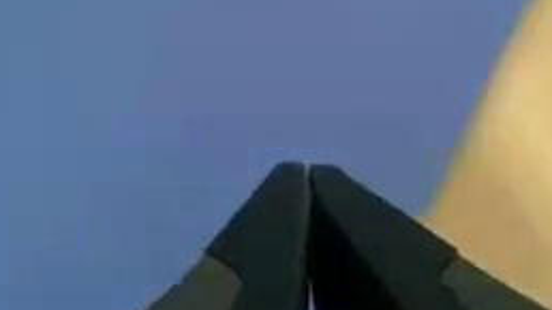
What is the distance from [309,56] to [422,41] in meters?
0.026

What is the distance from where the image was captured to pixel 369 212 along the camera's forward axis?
0.088 metres

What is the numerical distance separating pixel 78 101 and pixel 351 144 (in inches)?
2.44

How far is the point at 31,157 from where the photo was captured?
15.2 centimetres

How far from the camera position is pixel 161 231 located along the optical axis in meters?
0.148

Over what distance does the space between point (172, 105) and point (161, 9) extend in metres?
0.024

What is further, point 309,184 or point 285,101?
point 285,101

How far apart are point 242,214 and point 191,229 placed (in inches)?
2.52

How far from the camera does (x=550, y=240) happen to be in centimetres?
14.8

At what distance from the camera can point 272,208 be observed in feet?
0.289

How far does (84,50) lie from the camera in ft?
0.520

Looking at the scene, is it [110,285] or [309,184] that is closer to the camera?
[309,184]

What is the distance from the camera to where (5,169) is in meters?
0.151

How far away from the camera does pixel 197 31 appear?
160 mm

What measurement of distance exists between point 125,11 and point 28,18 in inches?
0.91

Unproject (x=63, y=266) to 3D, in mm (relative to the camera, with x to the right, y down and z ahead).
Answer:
(-44, 23, 146)

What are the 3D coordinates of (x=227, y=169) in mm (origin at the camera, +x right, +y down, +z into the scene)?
(-11, 3, 151)

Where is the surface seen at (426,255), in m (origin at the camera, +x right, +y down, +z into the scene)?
(0.016, 0.011, 0.077)

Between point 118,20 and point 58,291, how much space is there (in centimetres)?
6.2

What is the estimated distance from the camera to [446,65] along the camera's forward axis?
15.7 cm
